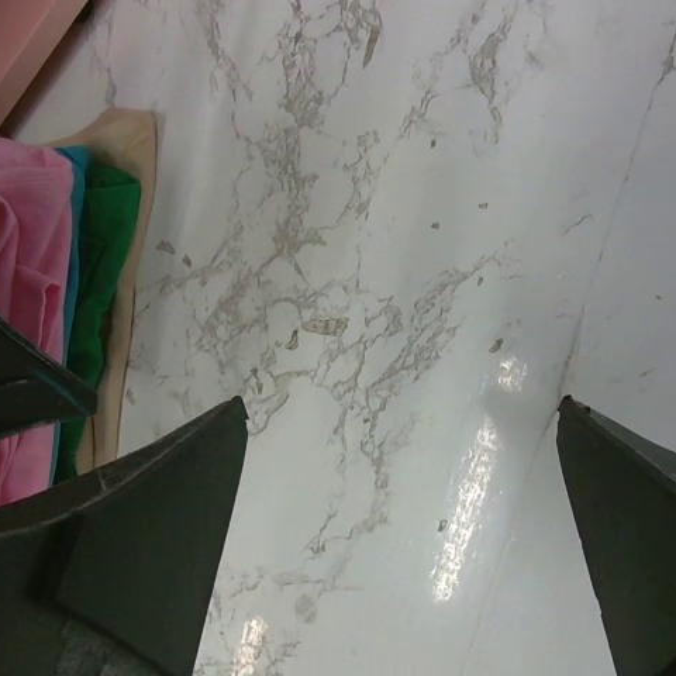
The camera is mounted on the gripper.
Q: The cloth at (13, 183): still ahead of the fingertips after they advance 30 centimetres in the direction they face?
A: No
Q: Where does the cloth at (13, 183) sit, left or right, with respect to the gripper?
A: From what I can see, left.
